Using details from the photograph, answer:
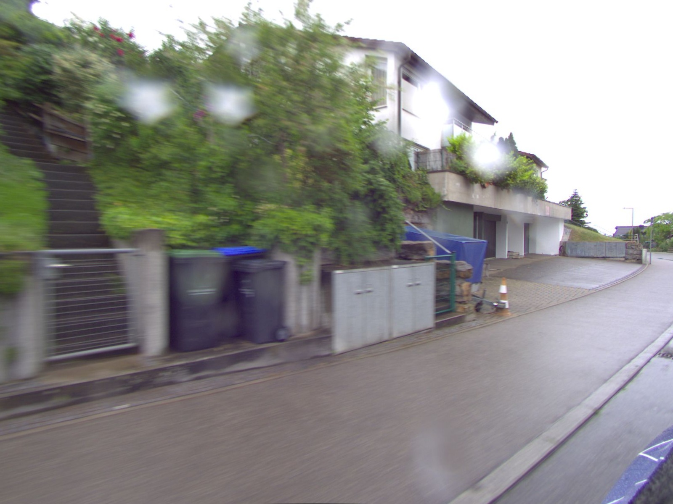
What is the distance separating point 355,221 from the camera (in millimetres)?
6289

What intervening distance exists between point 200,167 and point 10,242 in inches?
102

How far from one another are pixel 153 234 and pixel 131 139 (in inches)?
107

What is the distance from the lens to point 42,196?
5820 mm

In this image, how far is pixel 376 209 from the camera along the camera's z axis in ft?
22.4

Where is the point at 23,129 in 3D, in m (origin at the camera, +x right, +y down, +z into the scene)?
(-6.65, -2.50, 8.56)

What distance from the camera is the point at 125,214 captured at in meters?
4.96

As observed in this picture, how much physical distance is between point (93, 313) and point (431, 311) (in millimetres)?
4849

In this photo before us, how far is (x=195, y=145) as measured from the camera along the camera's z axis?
536 cm

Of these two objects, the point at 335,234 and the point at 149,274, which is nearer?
the point at 149,274

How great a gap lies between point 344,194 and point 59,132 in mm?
5888

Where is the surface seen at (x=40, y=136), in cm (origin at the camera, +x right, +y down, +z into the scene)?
(-620, -233, 846)

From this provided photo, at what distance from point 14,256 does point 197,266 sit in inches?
61.3

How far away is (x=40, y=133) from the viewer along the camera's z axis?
8.56 meters

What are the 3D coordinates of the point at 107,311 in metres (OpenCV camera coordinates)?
(-2.43, 0.61, 4.33)

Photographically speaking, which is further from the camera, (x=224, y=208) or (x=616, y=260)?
(x=616, y=260)

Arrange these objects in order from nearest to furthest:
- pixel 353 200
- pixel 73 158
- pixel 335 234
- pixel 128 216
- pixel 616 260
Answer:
pixel 128 216
pixel 335 234
pixel 353 200
pixel 73 158
pixel 616 260

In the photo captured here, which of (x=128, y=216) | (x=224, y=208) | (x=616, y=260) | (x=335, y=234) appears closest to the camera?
(x=128, y=216)

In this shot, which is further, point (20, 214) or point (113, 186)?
point (113, 186)

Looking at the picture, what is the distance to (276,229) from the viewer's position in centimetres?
494

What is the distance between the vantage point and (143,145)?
22.2 ft

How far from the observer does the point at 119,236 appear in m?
4.68

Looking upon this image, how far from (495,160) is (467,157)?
3.10 feet
